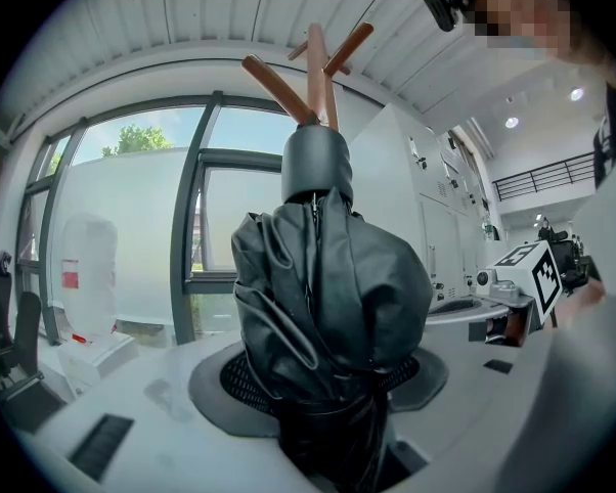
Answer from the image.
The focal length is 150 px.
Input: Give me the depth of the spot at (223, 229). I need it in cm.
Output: Approximately 98cm.
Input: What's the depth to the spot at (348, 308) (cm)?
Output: Approximately 6cm.
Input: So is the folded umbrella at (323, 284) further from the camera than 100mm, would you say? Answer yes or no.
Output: No.
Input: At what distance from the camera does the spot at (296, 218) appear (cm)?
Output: Approximately 8cm.
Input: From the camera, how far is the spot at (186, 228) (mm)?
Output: Approximately 785mm.
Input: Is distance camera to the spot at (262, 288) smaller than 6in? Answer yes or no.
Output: Yes.
